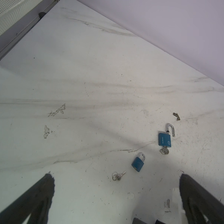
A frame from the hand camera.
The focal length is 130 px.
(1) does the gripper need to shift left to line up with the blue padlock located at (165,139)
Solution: no
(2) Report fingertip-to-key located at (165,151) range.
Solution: 31.0 cm
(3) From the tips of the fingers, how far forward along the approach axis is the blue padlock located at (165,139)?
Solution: 23.2 cm
